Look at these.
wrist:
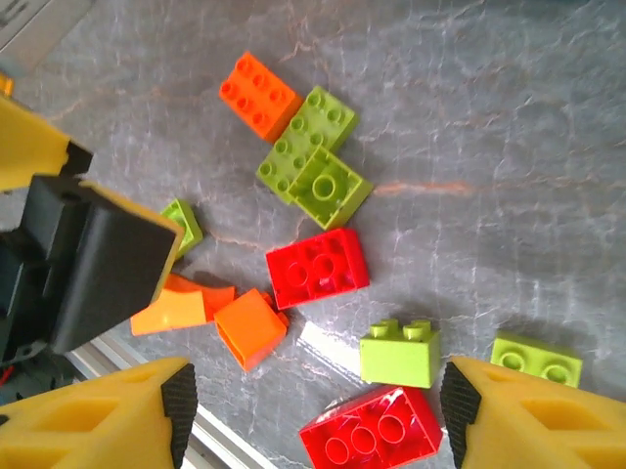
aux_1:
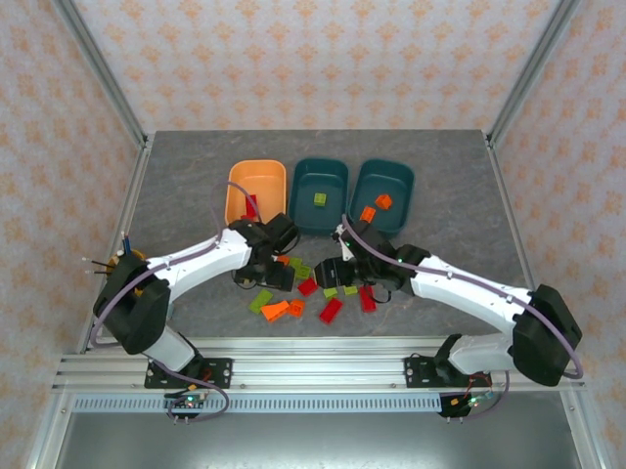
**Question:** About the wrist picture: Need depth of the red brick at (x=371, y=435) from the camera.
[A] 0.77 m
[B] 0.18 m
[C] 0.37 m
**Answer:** [B]

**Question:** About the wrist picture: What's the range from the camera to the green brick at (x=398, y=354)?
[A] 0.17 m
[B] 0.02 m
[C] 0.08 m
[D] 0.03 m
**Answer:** [A]

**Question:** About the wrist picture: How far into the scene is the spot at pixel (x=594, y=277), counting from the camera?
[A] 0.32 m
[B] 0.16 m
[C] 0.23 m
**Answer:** [B]

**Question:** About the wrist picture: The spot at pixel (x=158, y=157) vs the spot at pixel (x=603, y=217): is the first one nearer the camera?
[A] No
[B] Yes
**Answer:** [A]

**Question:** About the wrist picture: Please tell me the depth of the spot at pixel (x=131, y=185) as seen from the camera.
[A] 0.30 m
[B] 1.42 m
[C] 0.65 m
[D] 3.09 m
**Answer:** [A]

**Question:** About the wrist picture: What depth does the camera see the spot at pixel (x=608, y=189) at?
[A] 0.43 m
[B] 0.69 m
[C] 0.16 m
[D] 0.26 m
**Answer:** [C]

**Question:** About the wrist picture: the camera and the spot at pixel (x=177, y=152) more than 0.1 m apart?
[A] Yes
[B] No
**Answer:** [A]

